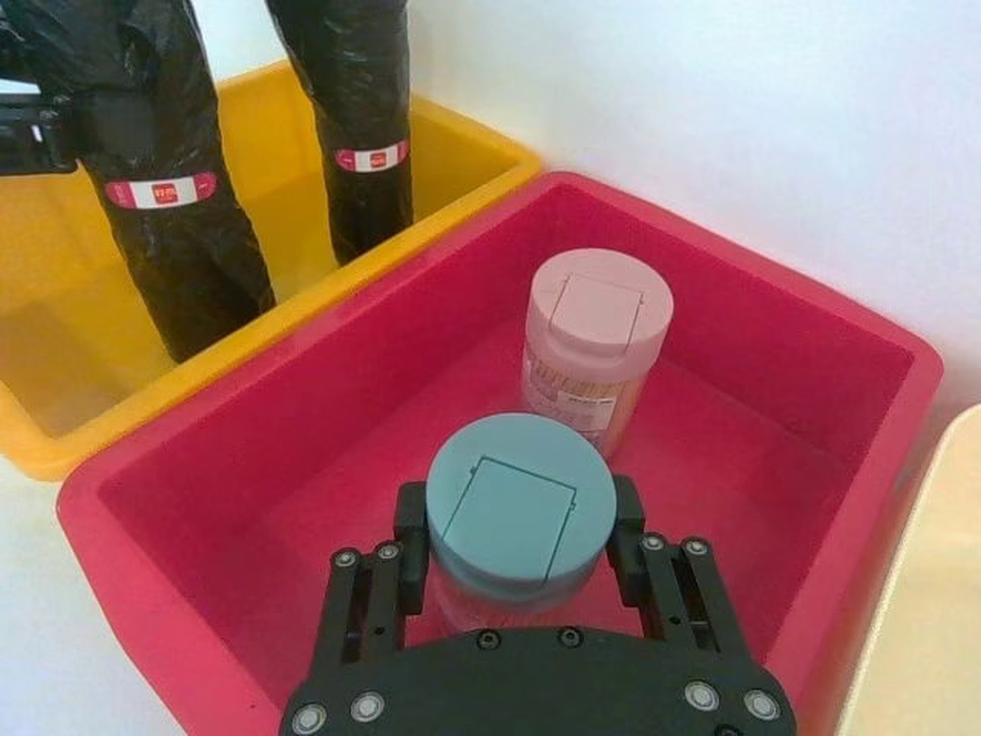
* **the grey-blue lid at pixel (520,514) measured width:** 1.9 inches
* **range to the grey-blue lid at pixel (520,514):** 5.9 inches
